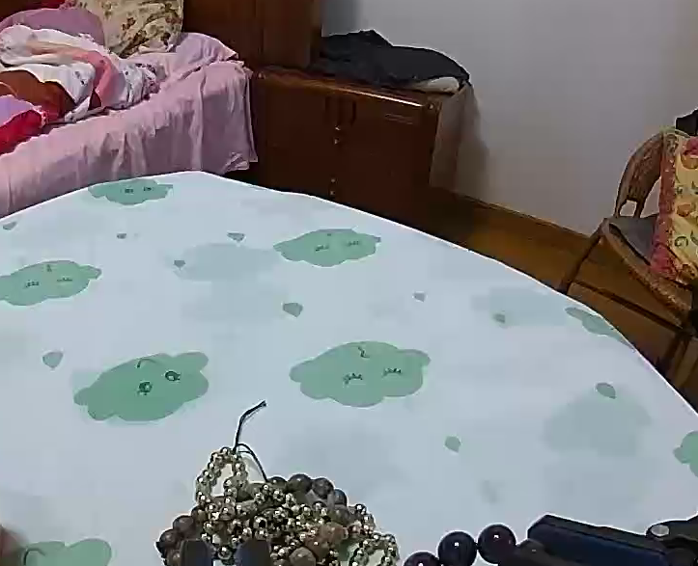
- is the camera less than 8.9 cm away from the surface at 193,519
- Nope.
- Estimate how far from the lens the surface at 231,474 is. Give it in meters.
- Approximately 0.231 m.
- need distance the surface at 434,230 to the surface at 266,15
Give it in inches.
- It comes to 31.1 in.
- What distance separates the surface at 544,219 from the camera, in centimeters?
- I'd say 188.4 cm.
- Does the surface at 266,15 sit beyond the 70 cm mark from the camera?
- Yep.
